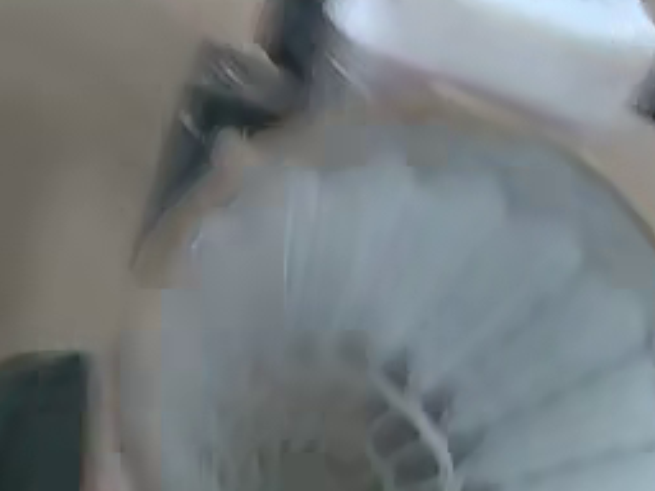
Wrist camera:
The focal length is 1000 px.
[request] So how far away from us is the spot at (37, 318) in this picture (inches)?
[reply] 10.1
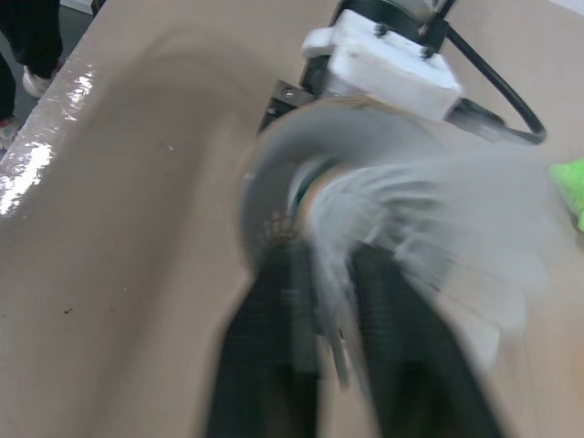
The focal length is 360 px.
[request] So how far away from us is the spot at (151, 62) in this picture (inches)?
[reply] 11.4
